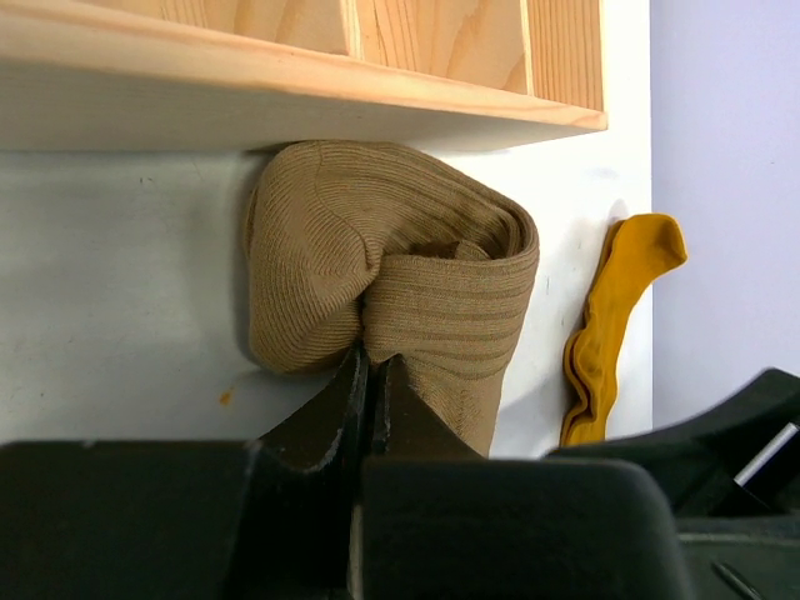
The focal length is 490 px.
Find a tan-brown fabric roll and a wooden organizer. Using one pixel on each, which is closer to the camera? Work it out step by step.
Tan-brown fabric roll: at (373, 243), depth: about 13.7 cm
Wooden organizer: at (101, 74), depth: about 5.6 cm
Comparison: 5.6 < 13.7
Answer: wooden organizer
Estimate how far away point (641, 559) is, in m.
0.029
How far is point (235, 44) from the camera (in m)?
0.065
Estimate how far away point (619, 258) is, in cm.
37.3
